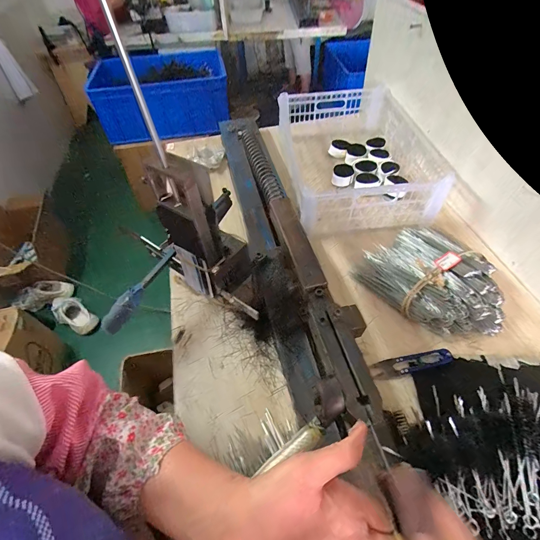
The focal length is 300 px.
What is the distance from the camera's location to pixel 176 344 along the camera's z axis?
0.469 meters

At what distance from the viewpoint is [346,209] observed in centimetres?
54.8

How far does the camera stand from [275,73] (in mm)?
2114

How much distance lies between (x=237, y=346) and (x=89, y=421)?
0.227 metres

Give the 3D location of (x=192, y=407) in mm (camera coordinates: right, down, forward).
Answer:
(-109, 193, 416)

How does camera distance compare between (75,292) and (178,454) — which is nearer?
(178,454)

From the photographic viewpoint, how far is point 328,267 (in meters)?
0.534

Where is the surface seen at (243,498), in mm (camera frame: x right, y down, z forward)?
(-20, 170, 220)

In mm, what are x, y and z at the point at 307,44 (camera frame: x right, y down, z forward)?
(206, -1238, 1626)

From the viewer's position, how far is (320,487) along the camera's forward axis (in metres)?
0.214

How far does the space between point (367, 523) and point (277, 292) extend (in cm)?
31.1

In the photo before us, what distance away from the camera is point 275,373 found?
1.429 ft

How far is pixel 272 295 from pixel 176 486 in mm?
290

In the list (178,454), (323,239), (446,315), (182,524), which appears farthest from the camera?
(323,239)

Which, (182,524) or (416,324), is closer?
(182,524)

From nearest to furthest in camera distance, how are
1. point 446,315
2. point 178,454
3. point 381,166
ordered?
1. point 178,454
2. point 446,315
3. point 381,166

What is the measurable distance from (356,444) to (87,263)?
1.423 m

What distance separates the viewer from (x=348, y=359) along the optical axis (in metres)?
0.283

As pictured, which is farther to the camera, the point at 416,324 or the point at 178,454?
the point at 416,324

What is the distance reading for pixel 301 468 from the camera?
8.52 inches

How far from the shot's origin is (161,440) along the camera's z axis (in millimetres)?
269

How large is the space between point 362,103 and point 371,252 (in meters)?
0.428

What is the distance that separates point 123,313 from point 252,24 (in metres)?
1.441
